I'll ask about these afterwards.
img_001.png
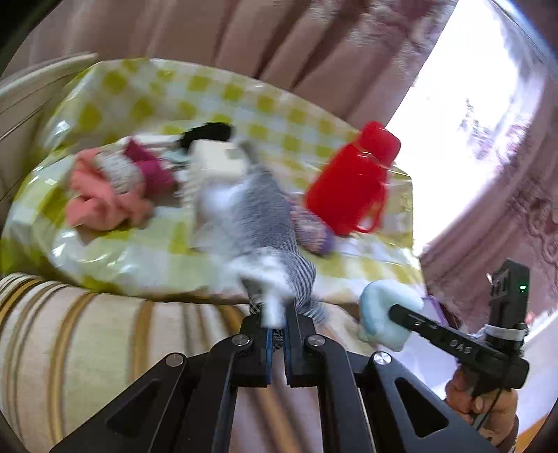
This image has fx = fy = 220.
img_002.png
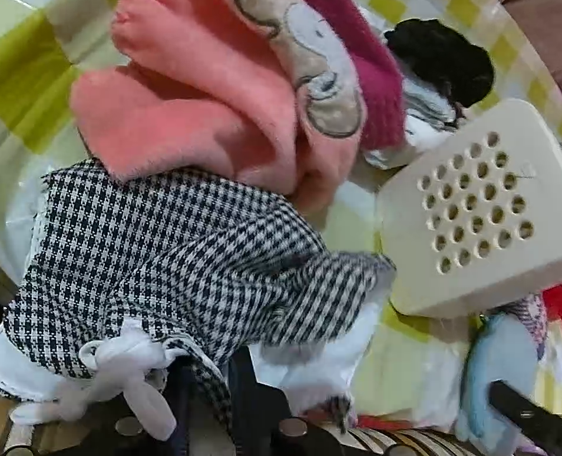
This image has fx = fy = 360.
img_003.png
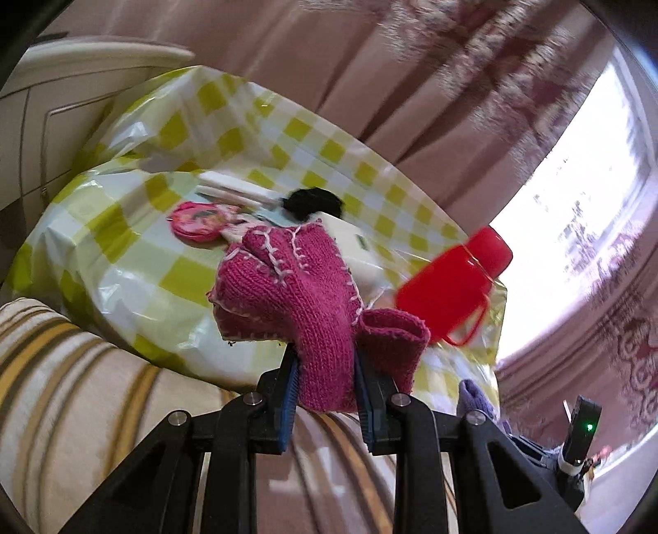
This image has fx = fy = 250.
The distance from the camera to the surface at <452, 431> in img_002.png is 20.2 centimeters.
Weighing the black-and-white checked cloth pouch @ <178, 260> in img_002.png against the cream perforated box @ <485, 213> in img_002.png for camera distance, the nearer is the black-and-white checked cloth pouch.
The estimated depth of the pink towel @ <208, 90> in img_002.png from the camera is 12.4 centimeters.
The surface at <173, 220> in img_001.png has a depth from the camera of 27.8 centimeters.
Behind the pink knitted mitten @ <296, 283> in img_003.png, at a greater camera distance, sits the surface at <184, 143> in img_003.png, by 21.6 centimeters.
